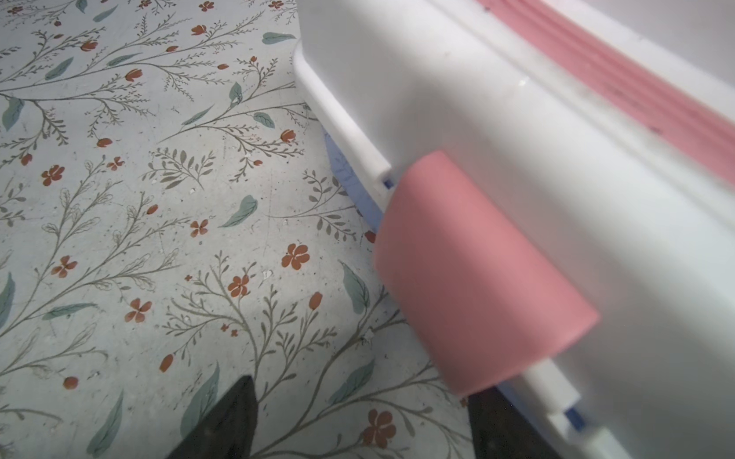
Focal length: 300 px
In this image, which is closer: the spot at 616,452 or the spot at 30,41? the spot at 616,452
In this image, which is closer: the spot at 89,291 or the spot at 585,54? the spot at 585,54
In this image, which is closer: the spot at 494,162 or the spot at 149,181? the spot at 494,162
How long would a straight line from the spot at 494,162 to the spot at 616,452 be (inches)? 2.7 in
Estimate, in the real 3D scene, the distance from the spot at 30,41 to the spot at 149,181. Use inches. 9.5 in
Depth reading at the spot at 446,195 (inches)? 2.8 in
